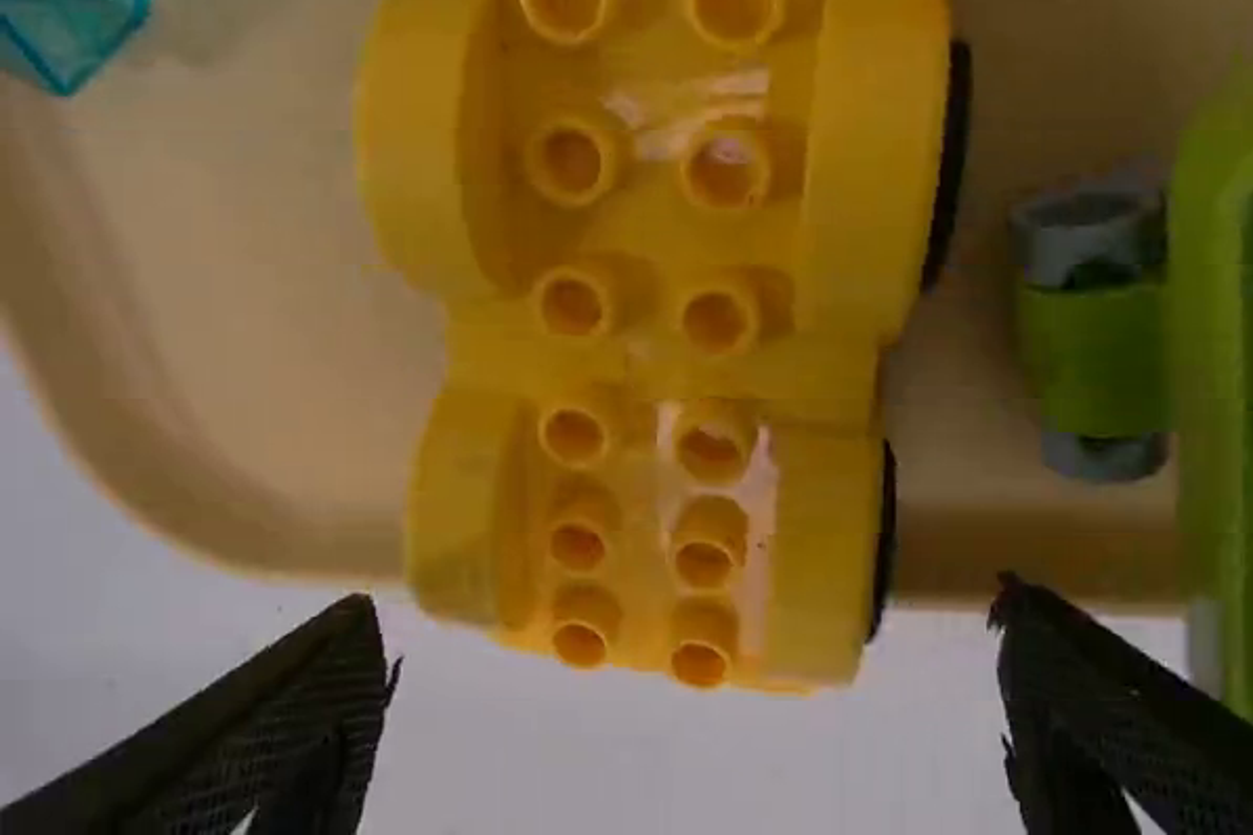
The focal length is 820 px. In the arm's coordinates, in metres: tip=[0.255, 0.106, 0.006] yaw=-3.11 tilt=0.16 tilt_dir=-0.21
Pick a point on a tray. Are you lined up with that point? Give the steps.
Tray: at (217, 336)
Where the gripper would land: (693, 636)
Gap right in the picture ≈ -0.085 m
Gap up in the picture ≈ 0.017 m
Picture right, in the arm's axes = (cos(yaw), sin(yaw)) = (cos(-3.11), sin(-3.11)) = (-1.000, -0.032)
Picture up, in the arm's axes = (-sin(yaw), cos(yaw)) = (0.032, -1.000)
Move = gap right × picture right + gap up × picture up = -0.085 × (-1.000, -0.032) + 0.017 × (0.032, -1.000) = (0.086, -0.014) m
Target = tip + move = (0.255, 0.106) + (0.086, -0.014) = (0.341, 0.092) m
Length of the move = √(0.086² + (-0.014)²) = 0.087 m
Lined up (within 0.02 m)? 0.087 ≥ 0.02, so no
